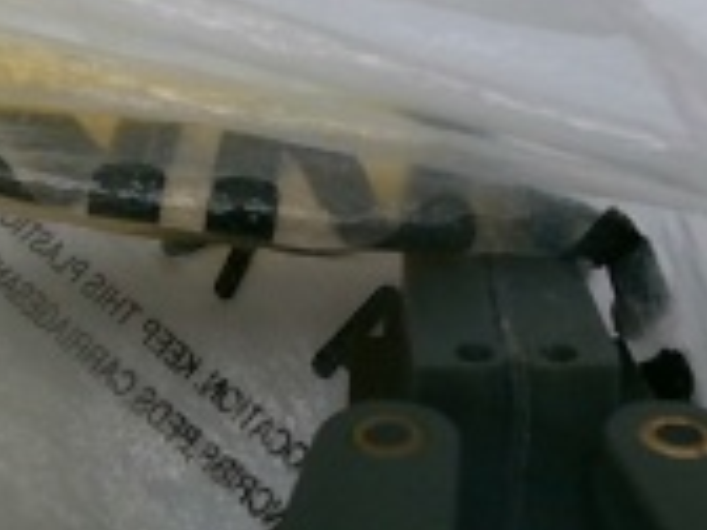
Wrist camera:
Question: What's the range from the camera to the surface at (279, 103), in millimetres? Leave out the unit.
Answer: 111

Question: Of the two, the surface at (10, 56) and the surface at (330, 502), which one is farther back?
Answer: surface at (10, 56)

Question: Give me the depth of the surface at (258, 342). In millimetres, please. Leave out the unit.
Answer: 96

